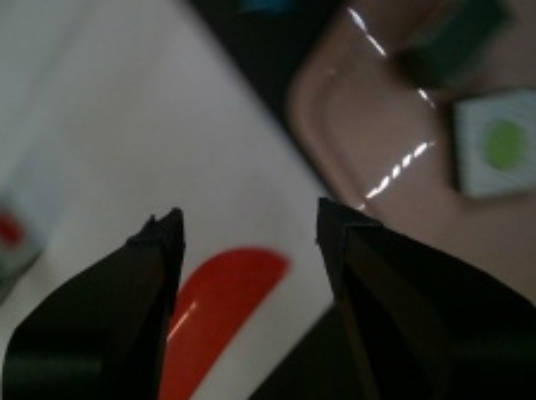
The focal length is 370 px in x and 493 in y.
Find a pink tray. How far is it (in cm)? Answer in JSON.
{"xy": [382, 144], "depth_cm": 21.9}
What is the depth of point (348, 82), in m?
0.217
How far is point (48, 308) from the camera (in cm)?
8.1
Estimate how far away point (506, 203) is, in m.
0.215
